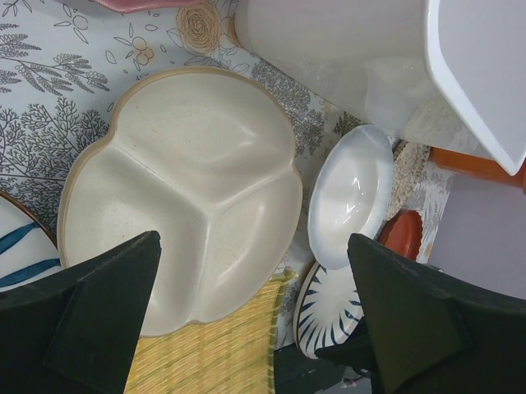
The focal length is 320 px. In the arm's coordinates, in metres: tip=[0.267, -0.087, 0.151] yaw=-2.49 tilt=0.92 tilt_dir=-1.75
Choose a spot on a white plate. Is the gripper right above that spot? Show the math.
White plate: at (192, 164)
Where the gripper would land: (150, 192)
Error right in the picture ≈ 0.037 m
Error up in the picture ≈ 0.015 m
Picture right, in the arm's axes = (cos(yaw), sin(yaw)) = (cos(-2.49), sin(-2.49)) = (-0.795, -0.606)
Picture up, in the arm's axes = (-sin(yaw), cos(yaw)) = (0.606, -0.795)
Move = error right * picture right + error up * picture up = 0.037 * (-0.795, -0.606) + 0.015 * (0.606, -0.795) = (-0.020, -0.034) m
Target = tip + move = (0.267, -0.087) + (-0.020, -0.034) = (0.247, -0.121) m
Distance to move = sqrt((-0.020)^2 + (-0.034)^2) = 0.039 m
Lined up (within 0.02 m)? 0.039 >= 0.02, so no
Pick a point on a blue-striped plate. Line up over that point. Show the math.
Blue-striped plate: at (327, 313)
Where the gripper would land: (150, 192)
Error right in the picture ≈ 0.271 m
Error up in the picture ≈ -0.253 m
Picture right, in the arm's axes = (cos(yaw), sin(yaw)) = (cos(-2.49), sin(-2.49)) = (-0.795, -0.606)
Picture up, in the arm's axes = (-sin(yaw), cos(yaw)) = (0.606, -0.795)
Move = error right * picture right + error up * picture up = 0.271 * (-0.795, -0.606) + (-0.253) * (0.606, -0.795) = (-0.369, 0.037) m
Target = tip + move = (0.267, -0.087) + (-0.369, 0.037) = (-0.102, -0.050) m
Distance to move = sqrt((-0.369)^2 + 0.037^2) = 0.371 m
Lined up before moving (within 0.02 m)? 0.371 >= 0.02, so no
